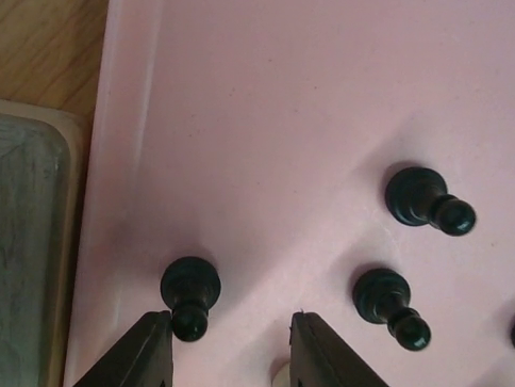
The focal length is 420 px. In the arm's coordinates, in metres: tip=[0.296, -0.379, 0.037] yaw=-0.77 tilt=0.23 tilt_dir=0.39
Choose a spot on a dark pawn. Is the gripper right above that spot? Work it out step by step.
Dark pawn: at (381, 294)
Where the gripper would land: (226, 297)
Gap right in the picture ≈ 0.041 m
Gap up in the picture ≈ 0.002 m
Picture right, in the arm's axes = (cos(yaw), sin(yaw)) = (cos(-0.77), sin(-0.77)) = (0.718, -0.696)
Picture up, in the arm's axes = (-sin(yaw), cos(yaw)) = (0.696, 0.718)
Move = gap right × picture right + gap up × picture up = 0.041 × (0.718, -0.696) + 0.002 × (0.696, 0.718) = (0.031, -0.027) m
Goal = tip + move = (0.296, -0.379) + (0.031, -0.027) = (0.327, -0.406) m
Distance to move = √(0.031² + (-0.027)²) = 0.041 m
Lined up (within 0.02 m)? 0.041 ≥ 0.02, so no
